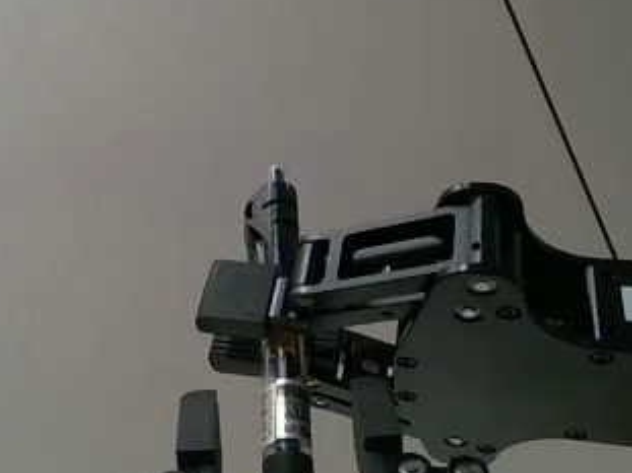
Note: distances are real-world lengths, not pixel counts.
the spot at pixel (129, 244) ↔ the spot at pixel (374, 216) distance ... 15cm
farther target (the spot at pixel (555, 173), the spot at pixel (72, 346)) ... the spot at pixel (555, 173)
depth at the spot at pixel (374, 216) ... 48cm
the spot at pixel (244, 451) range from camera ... 43cm
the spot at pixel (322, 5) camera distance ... 47cm
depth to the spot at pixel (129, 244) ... 41cm
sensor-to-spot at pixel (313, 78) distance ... 47cm
